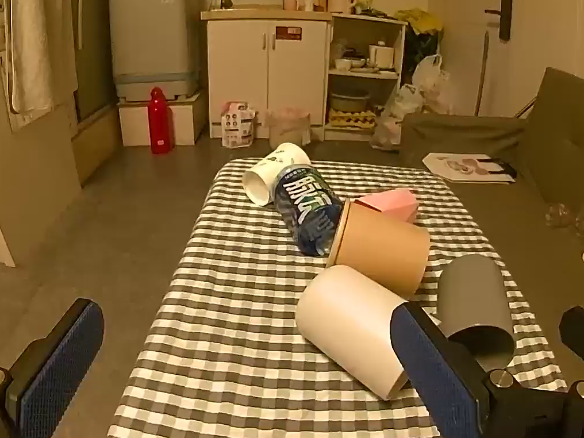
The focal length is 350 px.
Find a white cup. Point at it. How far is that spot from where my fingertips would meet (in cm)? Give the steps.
Where the fingertips would meet: at (245, 295), depth ≈ 13.1 cm
White cup: at (260, 179), depth ≈ 47.8 cm
Forward = object depth - fingertip depth = 47.8 - 13.1 = 34.7 cm
Right of the fingertips ≈ 1.9 cm
Down from the fingertips ≈ -6.6 cm
Straight-line distance = √(forward² + right² + down²) = √(34.7² + 1.9² + (-6.6)²) = 35.4 cm
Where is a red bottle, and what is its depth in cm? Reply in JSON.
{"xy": [158, 109], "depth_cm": 192.6}
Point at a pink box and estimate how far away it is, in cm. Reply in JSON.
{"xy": [397, 202], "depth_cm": 39.1}
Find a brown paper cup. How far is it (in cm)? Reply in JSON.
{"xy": [388, 249], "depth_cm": 29.3}
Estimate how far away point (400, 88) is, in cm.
201.4
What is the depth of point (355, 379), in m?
0.25
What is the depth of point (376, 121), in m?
2.14
